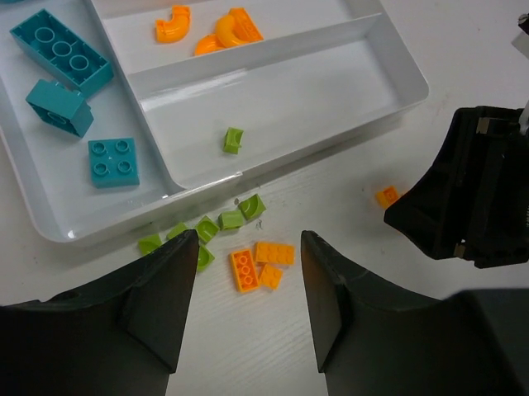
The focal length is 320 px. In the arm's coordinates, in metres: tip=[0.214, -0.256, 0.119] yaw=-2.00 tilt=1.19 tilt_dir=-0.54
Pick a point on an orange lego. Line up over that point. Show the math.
Orange lego: at (245, 272)
Spot straight below the gripper: (222, 263)
Error right in the image ≈ 0.018 m
Error up in the image ≈ -0.007 m
Image right, in the arm's axes = (cos(yaw), sin(yaw)) = (cos(-2.00), sin(-2.00)) = (-0.416, -0.909)
Image up, in the arm's axes = (-sin(yaw), cos(yaw)) = (0.909, -0.416)
Move = error right × image right + error up × image up = 0.018 × (-0.416, -0.909) + (-0.007) × (0.909, -0.416) = (-0.014, -0.013) m
Goal = tip + move = (0.214, -0.256) + (-0.014, -0.013) = (0.200, -0.269) m
Length of the move = √((-0.014)² + (-0.013)²) = 0.019 m
Lined up already (within 0.02 m)? 0.019 < 0.02, so yes
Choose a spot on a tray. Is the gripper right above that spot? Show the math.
Tray: at (333, 69)
Spot straight below the gripper: (222, 263)
Error right in the image ≈ 0.107 m
Error up in the image ≈ 0.197 m
Image right, in the arm's axes = (cos(yaw), sin(yaw)) = (cos(-2.00), sin(-2.00)) = (-0.416, -0.909)
Image up, in the arm's axes = (-sin(yaw), cos(yaw)) = (0.909, -0.416)
Move = error right × image right + error up × image up = 0.107 × (-0.416, -0.909) + 0.197 × (0.909, -0.416) = (0.135, -0.179) m
Goal = tip + move = (0.214, -0.256) + (0.135, -0.179) = (0.349, -0.435) m
Length of the move = √(0.135² + (-0.179)²) = 0.224 m
Lined up (within 0.02 m)? 0.224 ≥ 0.02, so no
